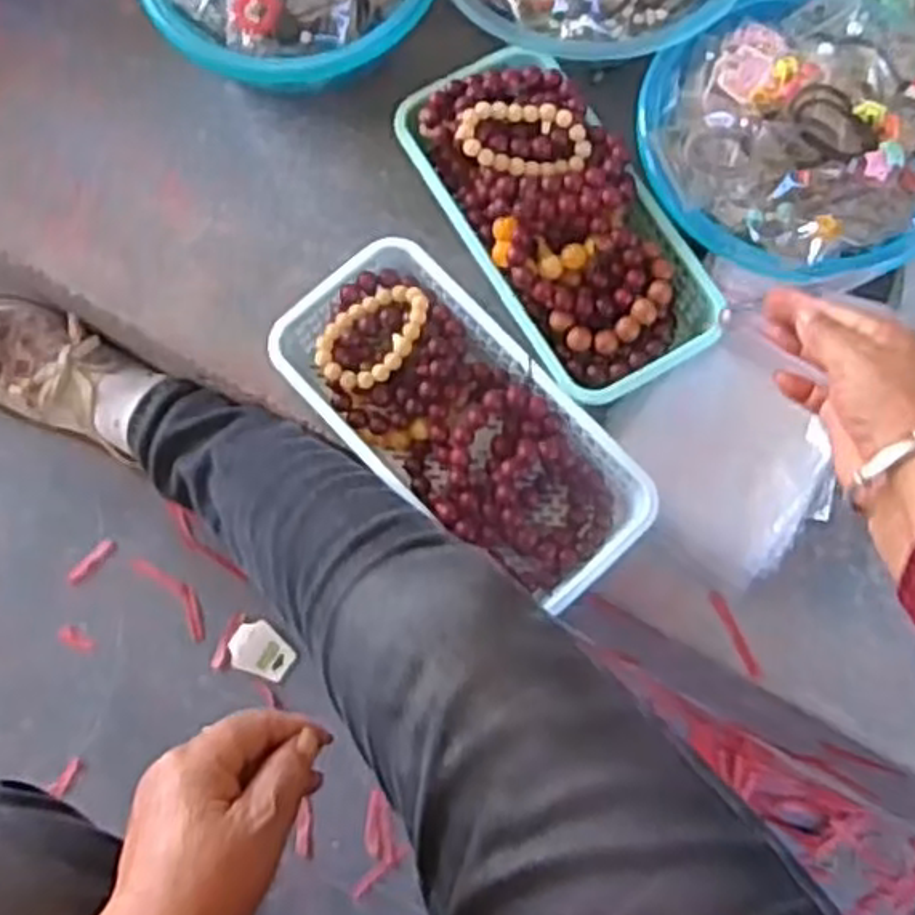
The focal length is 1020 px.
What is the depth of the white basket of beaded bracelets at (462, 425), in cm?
68.4
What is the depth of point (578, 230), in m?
0.668
